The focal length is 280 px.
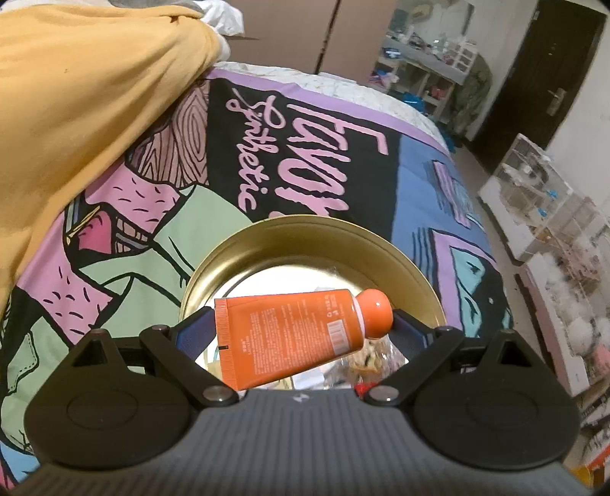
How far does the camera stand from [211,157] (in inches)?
18.51

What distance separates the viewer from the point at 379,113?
732mm

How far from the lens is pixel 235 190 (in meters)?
0.438

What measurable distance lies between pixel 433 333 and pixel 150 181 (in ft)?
1.455

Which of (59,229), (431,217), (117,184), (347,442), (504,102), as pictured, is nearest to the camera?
(347,442)

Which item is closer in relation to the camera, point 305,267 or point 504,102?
point 305,267

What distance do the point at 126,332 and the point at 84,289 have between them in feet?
0.273

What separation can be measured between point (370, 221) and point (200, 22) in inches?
27.31

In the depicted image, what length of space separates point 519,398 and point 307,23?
7.068 ft

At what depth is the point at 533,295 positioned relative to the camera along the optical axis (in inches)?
45.21

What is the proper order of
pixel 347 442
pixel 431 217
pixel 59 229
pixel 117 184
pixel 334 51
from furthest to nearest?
pixel 334 51, pixel 431 217, pixel 117 184, pixel 59 229, pixel 347 442

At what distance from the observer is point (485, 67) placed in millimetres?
1968

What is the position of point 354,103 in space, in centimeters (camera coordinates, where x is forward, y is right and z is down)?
(73.1, 14.7, -39.2)

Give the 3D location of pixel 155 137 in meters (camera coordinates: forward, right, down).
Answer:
(0.467, -0.282, -0.200)

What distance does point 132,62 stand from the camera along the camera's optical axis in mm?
329

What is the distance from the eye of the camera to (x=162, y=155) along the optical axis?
17.41 inches

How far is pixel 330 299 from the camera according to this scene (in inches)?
5.20

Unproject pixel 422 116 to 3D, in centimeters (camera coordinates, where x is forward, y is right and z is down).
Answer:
(85.6, 41.9, -43.5)

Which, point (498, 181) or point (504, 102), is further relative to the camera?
point (504, 102)

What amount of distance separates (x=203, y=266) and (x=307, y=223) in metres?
0.130

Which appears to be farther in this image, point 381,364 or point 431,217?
point 431,217

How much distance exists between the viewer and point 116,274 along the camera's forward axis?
300mm

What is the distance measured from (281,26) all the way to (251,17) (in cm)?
22.8
